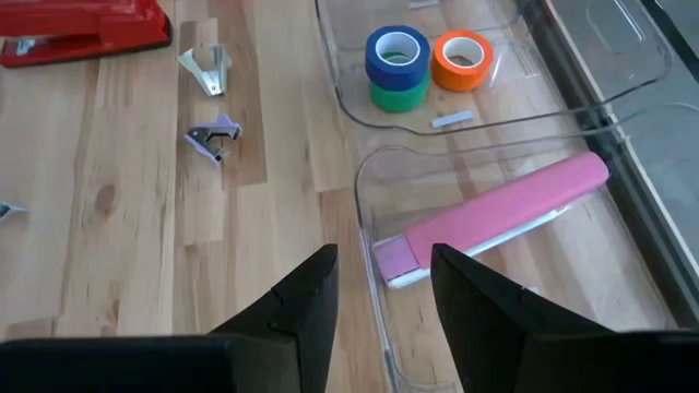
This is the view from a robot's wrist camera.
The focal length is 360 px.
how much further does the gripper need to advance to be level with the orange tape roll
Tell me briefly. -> Roughly 0.319 metres ahead of the tips.
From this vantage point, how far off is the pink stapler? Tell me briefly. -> The depth is 0.249 metres.
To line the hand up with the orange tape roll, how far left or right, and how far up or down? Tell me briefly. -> 0.105 metres right and 0.062 metres up, roughly.
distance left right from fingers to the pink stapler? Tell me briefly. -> 0.085 metres right.
